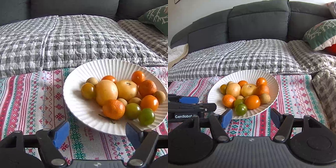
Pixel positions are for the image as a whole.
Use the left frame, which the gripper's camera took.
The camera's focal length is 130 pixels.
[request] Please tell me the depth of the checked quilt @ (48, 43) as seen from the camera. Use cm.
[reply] 34.9
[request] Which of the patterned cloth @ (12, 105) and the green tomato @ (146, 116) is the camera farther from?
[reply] patterned cloth
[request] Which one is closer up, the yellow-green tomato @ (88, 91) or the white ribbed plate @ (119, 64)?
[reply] yellow-green tomato
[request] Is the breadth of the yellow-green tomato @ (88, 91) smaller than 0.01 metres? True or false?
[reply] False.
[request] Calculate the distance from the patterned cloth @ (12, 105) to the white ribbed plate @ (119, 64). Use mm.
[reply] 272
